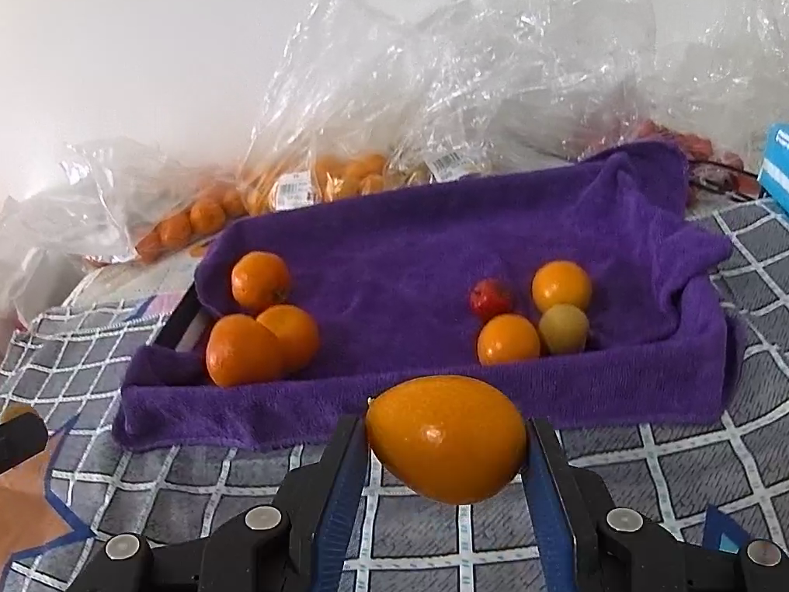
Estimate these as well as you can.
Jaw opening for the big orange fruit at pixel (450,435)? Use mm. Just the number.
36
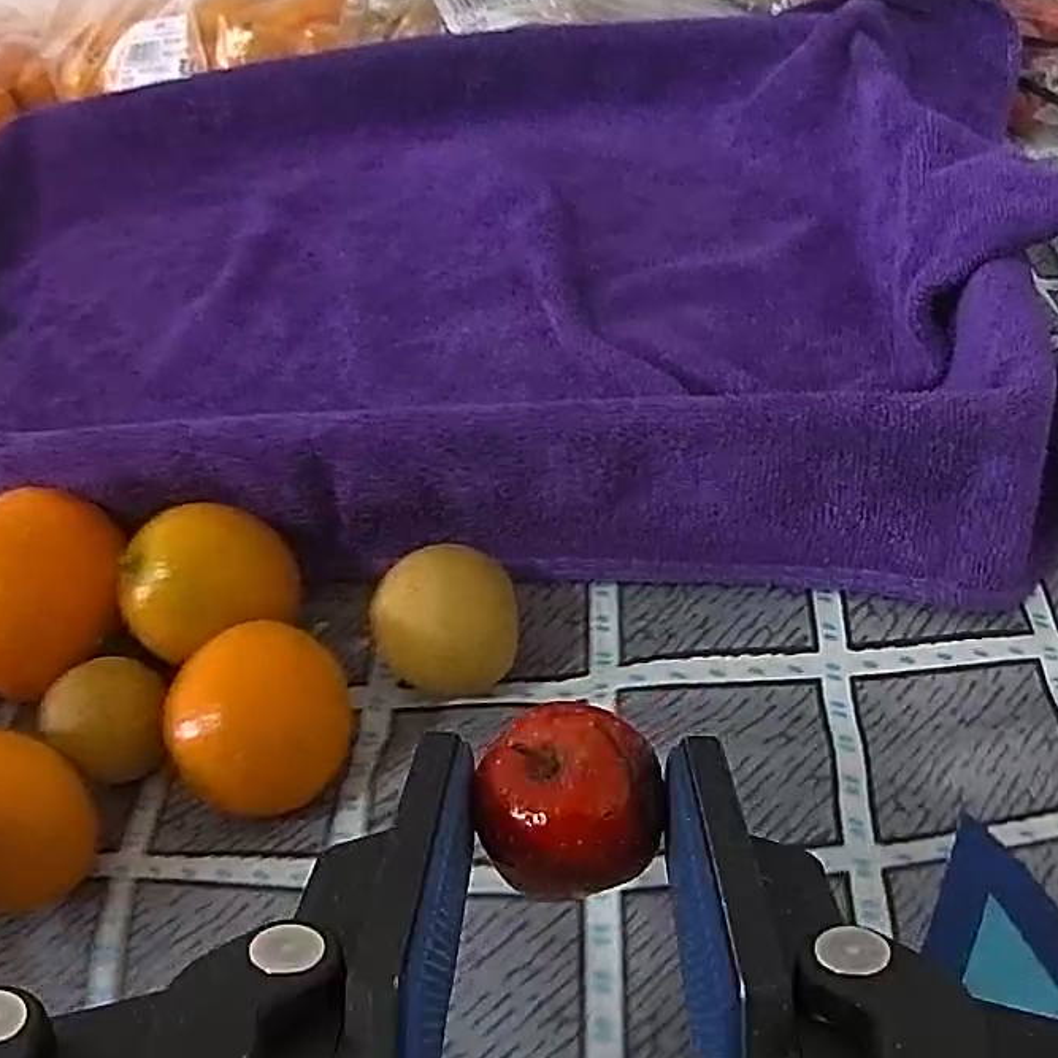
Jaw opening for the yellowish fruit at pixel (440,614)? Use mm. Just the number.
26
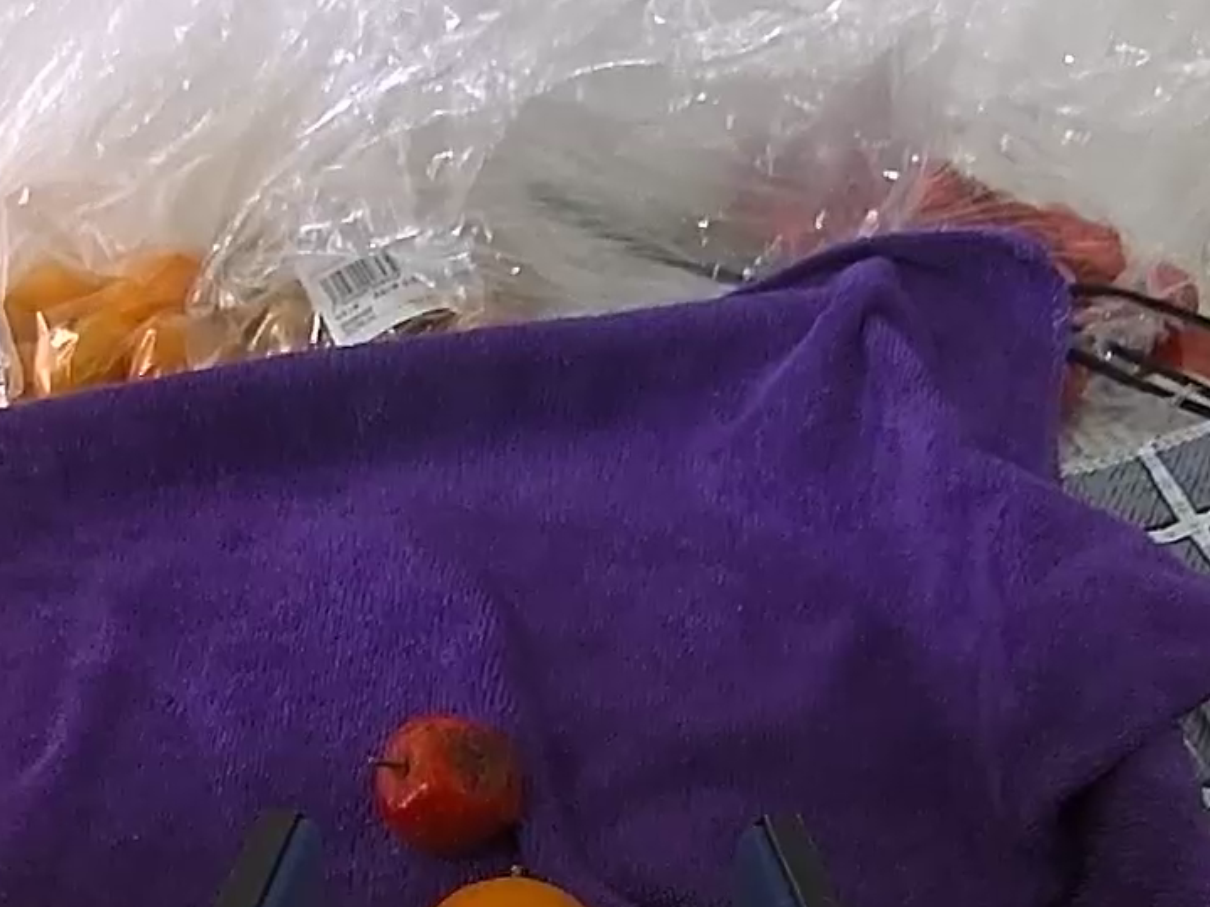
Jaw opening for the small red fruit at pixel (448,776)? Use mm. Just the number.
25
